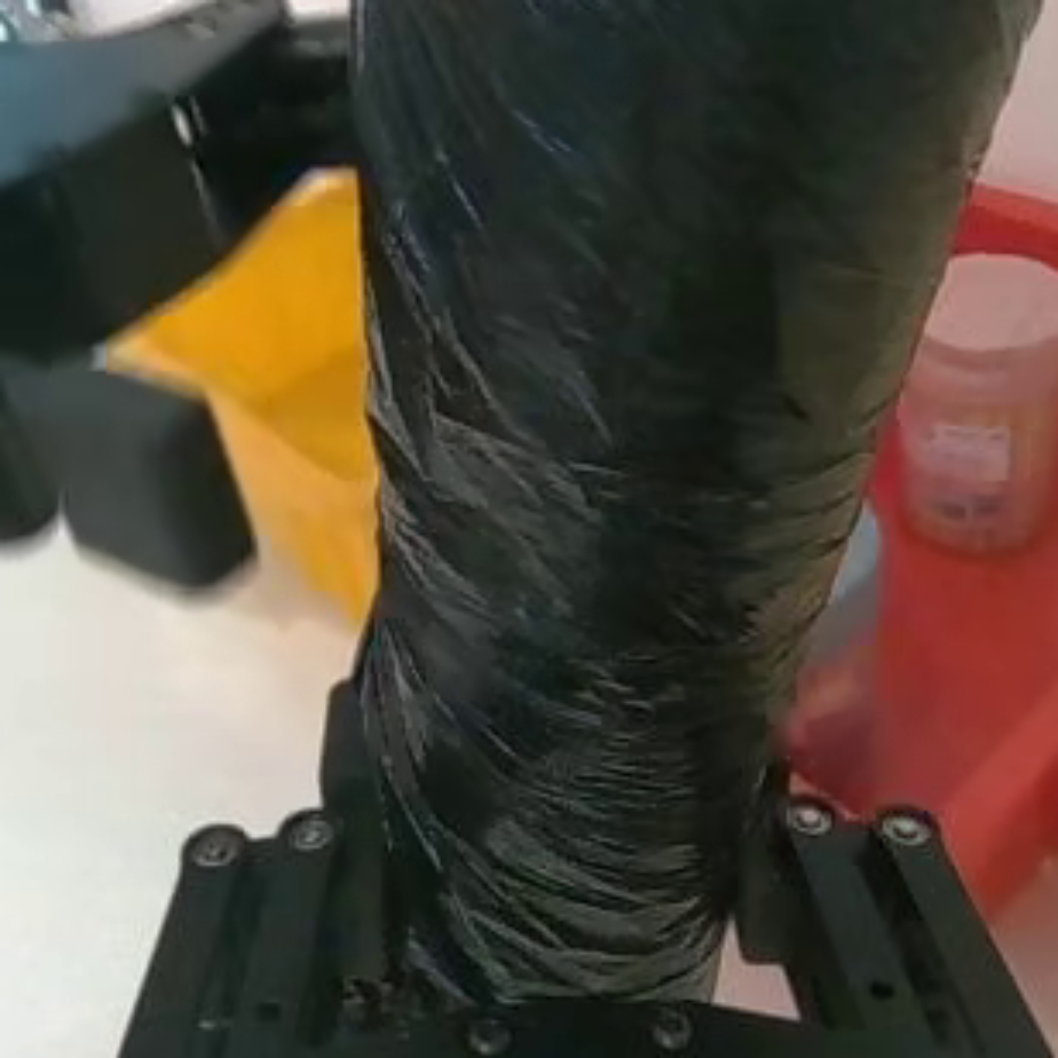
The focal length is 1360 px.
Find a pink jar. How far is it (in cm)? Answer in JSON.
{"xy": [991, 372], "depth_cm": 37.2}
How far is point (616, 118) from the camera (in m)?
0.09
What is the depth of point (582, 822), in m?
0.13
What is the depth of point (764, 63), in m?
0.08
